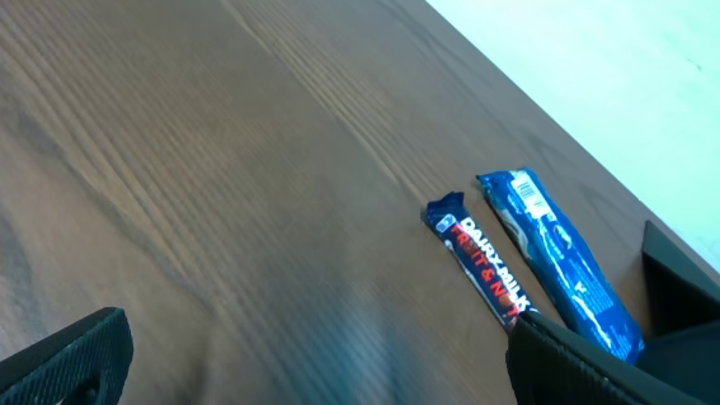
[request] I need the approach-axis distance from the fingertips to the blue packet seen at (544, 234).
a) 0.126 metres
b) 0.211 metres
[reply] b
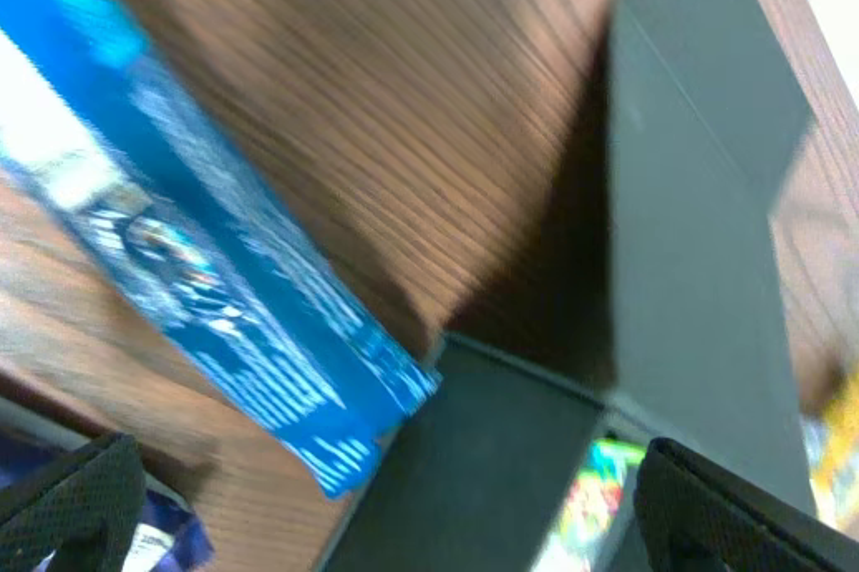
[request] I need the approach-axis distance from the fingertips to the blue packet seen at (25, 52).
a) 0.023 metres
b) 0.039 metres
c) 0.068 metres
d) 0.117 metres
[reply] b
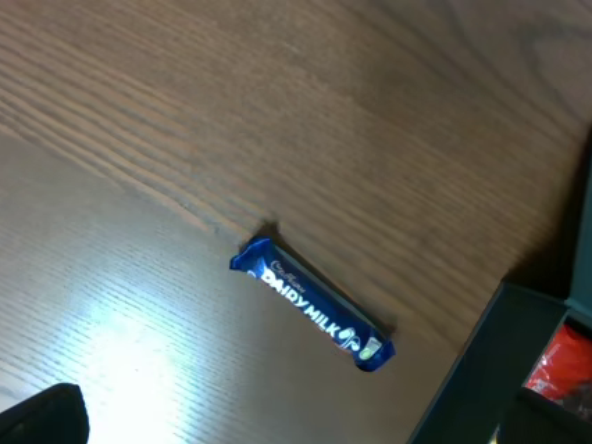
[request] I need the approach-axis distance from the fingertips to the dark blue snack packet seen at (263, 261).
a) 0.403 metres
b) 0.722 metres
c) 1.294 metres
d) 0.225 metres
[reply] d
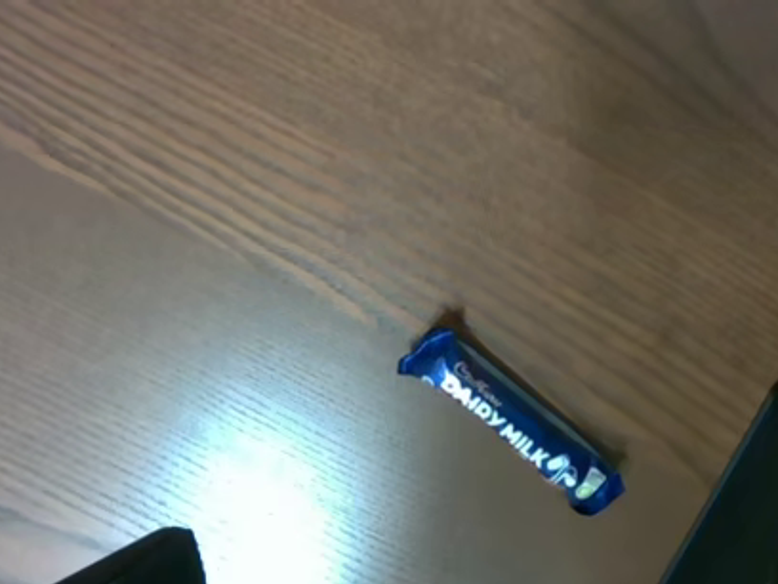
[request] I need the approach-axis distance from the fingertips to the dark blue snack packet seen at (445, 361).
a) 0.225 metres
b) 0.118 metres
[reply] a
